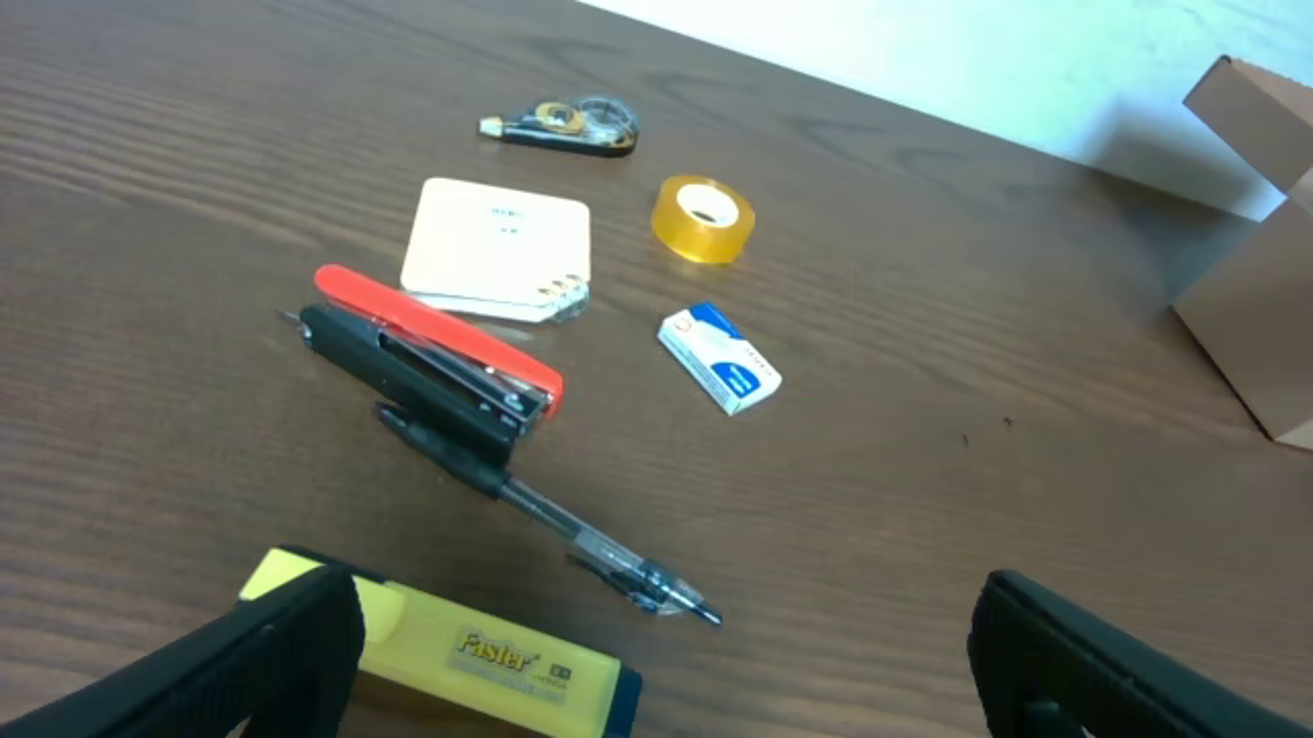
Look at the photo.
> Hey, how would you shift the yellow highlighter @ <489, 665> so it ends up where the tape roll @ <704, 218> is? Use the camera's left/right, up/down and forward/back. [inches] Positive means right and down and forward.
(+2.9, -6.5, +6.6)
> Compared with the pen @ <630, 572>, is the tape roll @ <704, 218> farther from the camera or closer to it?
farther
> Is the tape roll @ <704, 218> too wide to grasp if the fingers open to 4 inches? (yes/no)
No.
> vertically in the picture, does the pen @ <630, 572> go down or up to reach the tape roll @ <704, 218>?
up
